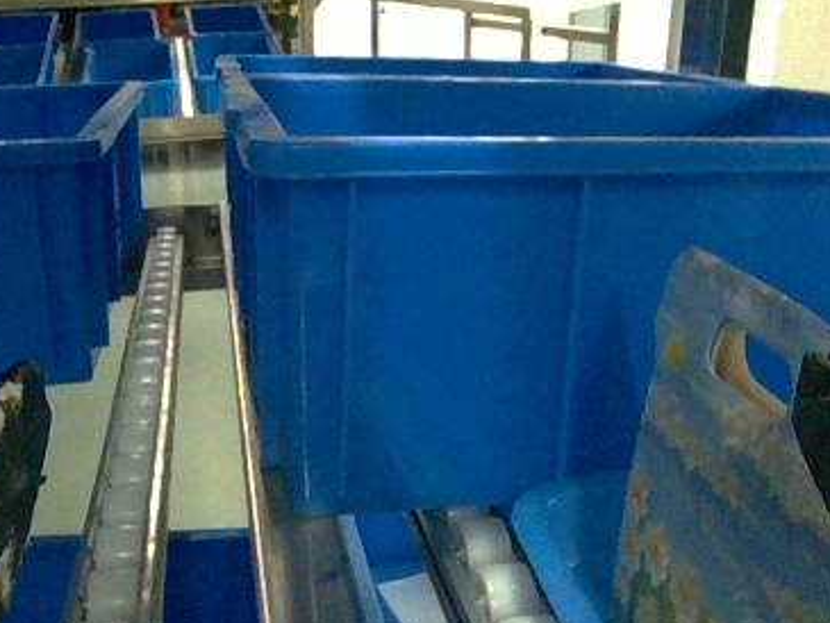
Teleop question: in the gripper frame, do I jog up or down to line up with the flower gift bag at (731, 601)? down
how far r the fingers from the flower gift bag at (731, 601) about 22.1 cm
